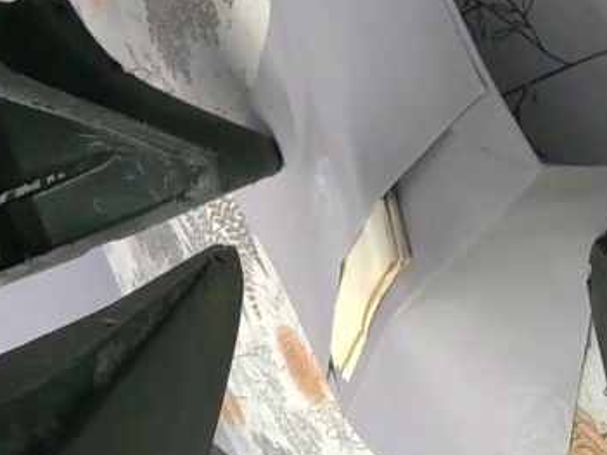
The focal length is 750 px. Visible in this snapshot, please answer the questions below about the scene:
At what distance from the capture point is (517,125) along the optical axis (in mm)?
153

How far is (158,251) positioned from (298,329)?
229 millimetres

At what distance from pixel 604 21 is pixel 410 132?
5.6 cm

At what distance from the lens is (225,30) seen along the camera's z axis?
0.275 metres

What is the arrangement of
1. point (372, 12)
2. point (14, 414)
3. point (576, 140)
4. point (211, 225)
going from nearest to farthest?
1. point (14, 414)
2. point (576, 140)
3. point (372, 12)
4. point (211, 225)

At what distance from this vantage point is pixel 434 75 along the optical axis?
152mm

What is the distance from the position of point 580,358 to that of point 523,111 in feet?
0.193

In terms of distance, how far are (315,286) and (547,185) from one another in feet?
0.493

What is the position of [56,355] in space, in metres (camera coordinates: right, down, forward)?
(-0.029, 0.015, 0.097)

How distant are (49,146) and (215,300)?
0.127 metres

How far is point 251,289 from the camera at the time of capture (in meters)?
0.376

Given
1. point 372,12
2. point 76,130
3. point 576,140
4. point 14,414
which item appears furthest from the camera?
point 76,130

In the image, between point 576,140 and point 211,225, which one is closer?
point 576,140

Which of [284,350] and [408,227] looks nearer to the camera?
[408,227]

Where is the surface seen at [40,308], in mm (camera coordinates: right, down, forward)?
(-270, 83, 842)

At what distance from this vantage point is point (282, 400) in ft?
1.337

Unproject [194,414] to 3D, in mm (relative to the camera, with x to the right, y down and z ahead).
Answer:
(-17, 30, 128)

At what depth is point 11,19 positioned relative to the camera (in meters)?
0.296

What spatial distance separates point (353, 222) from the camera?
216 mm

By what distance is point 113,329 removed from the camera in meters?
0.104

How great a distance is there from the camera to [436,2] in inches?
5.66

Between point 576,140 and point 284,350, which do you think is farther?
point 284,350

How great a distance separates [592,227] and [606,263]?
11 millimetres
